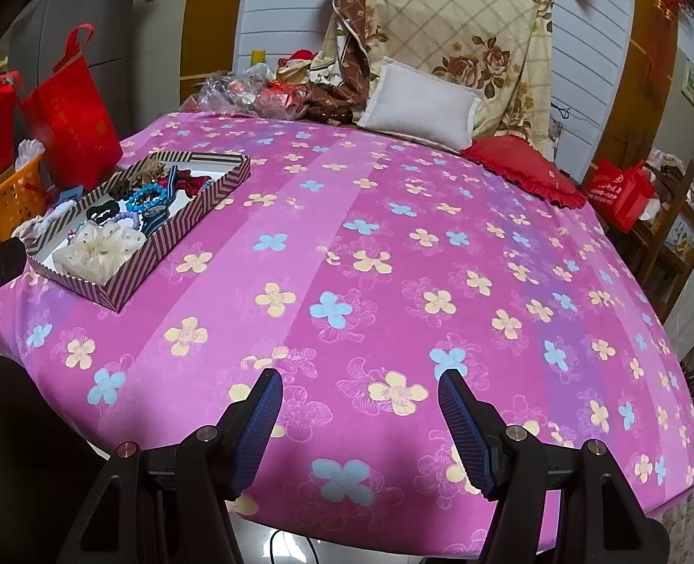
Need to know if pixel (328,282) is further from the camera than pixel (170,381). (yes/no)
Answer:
Yes.
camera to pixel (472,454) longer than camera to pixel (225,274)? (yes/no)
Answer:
No.
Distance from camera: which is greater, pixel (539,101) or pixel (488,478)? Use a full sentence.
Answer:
From the camera's viewpoint, the farther of pixel (539,101) and pixel (488,478) is pixel (539,101).
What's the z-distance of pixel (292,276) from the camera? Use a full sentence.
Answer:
Pixel (292,276) lies at roughly 11.5 in from the camera.
